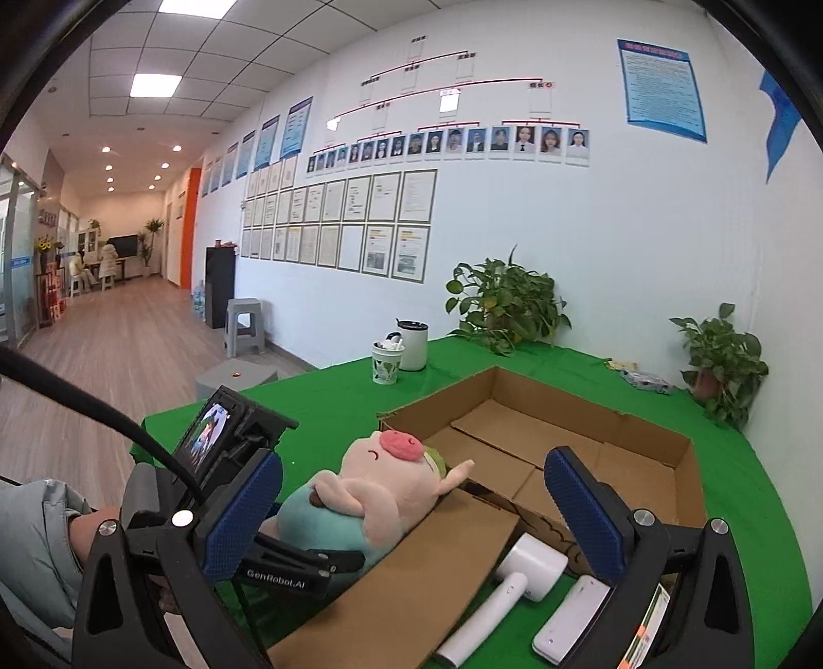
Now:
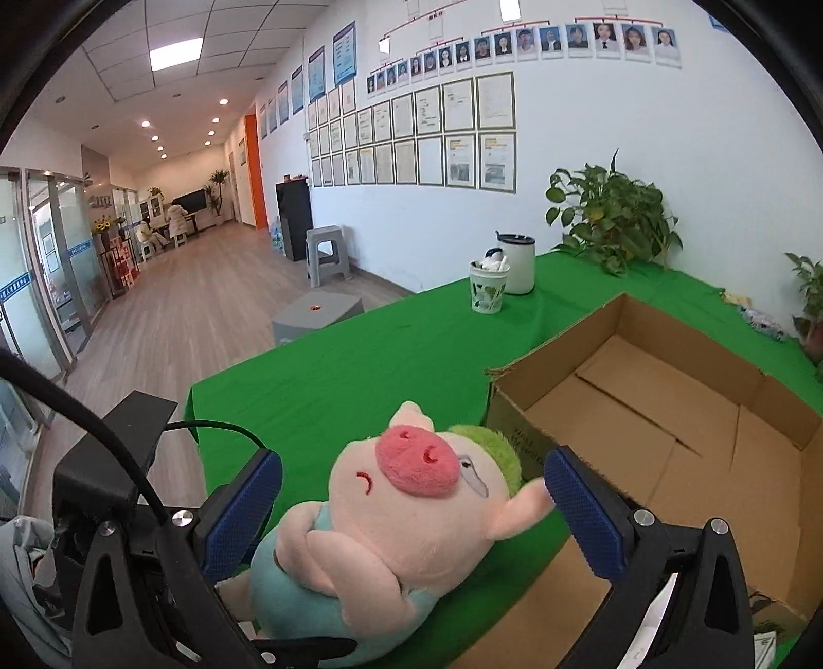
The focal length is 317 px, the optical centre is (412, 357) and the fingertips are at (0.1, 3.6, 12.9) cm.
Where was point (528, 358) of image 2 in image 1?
[408, 407]
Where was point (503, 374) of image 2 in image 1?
[388, 416]
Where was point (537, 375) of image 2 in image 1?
[418, 423]
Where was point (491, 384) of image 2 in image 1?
[380, 421]
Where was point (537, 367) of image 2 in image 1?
[416, 416]
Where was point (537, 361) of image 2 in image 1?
[416, 410]
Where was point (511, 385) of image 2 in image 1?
[396, 425]
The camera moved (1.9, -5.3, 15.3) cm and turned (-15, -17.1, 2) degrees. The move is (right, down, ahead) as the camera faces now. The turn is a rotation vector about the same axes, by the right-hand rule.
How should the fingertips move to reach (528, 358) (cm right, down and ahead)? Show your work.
In image 1: (408, 407)
Lens distortion: small
Without the rotation = (408, 407) rotated by (15, 17.1, -2) degrees = (506, 322)
Disparity in y = 322 − 358 = -36 px
Pixels from centre = 322 − 357 = -35 px
Depth = (focal length × move down − pixels from centre × move ahead) ÷ disparity = (317 × (-5.3) − (-35) × 15.3) ÷ (-36) = (-1680.1 − (-535.5)) ÷ (-36) = -1144.6 ÷ (-36) = 31.8 cm
Right of the camera ≈ 12.2 cm
Down from the camera ≈ 0.1 cm
Offset = (right, down, depth) − fingertips = (12.2, 0.1, 31.8) − (0.1, 3.6, 12.9) = (12.1, -3.5, 18.9) cm
Between the fingers? no
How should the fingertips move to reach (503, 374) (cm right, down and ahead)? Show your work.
In image 1: (388, 416)
Lens distortion: small
Without the rotation = (388, 416) rotated by (15, 17.1, -2) degrees = (485, 331)
Disparity in y = 331 − 374 = -43 px
Pixels from centre = 331 − 357 = -26 px
Depth = (focal length × move down − pixels from centre × move ahead) ÷ disparity = (317 × (-5.3) − (-26) × 15.3) ÷ (-43) = (-1680.1 − (-397.8)) ÷ (-43) = -1282.3 ÷ (-43) = 29.8 cm
Right of the camera ≈ 8.8 cm
Down from the camera ≈ 1.7 cm
Offset = (right, down, depth) − fingertips = (8.8, 1.7, 29.8) − (0.1, 3.6, 12.9) = (8.7, -1.9, 16.9) cm
Between the fingers? no
